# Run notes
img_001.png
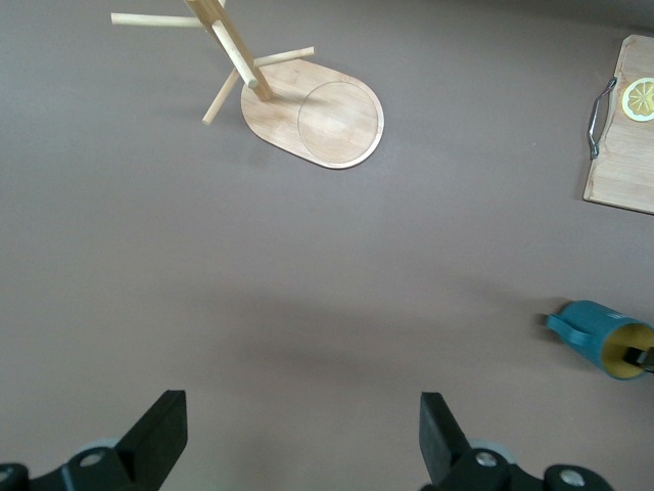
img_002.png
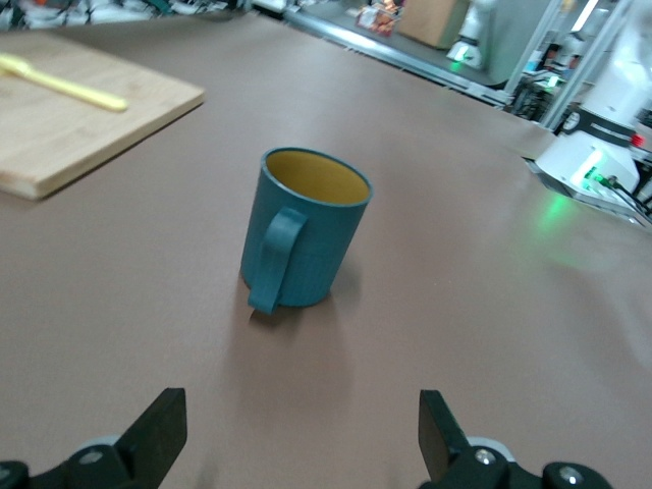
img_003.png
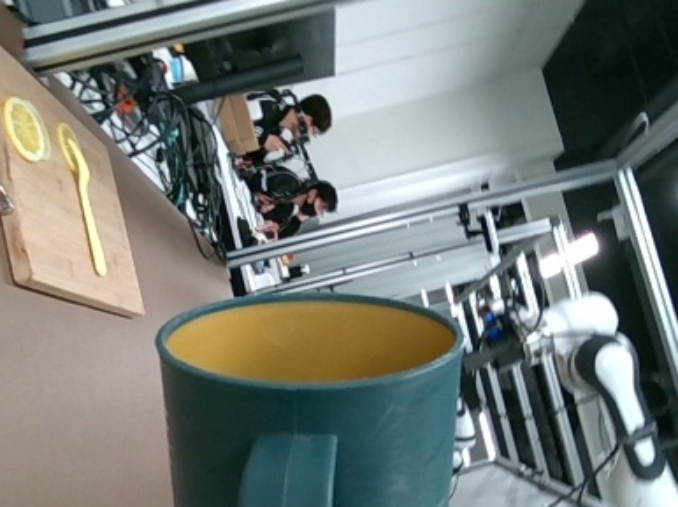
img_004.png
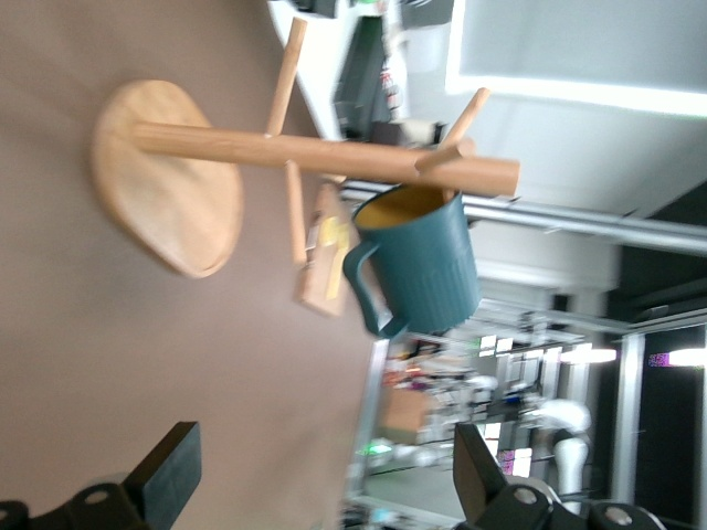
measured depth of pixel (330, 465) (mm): 1452
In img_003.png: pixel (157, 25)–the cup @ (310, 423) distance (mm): 689
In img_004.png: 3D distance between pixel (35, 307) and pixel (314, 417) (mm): 910
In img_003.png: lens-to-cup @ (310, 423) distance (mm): 132
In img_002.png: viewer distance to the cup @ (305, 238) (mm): 253
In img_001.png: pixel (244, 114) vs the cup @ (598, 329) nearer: cup @ (598, 329)
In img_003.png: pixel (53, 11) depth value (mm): 788
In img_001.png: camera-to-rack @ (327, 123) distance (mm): 584
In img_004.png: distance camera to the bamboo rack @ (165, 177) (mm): 365
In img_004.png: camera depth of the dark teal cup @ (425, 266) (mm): 299
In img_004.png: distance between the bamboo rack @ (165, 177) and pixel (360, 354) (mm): 1415
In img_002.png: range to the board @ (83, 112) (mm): 402
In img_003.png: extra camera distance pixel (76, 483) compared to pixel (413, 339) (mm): 399
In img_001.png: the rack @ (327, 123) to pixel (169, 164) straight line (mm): 250
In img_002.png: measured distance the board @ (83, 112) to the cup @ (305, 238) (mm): 311
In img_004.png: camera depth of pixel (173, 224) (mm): 388
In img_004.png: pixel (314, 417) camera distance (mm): 1102
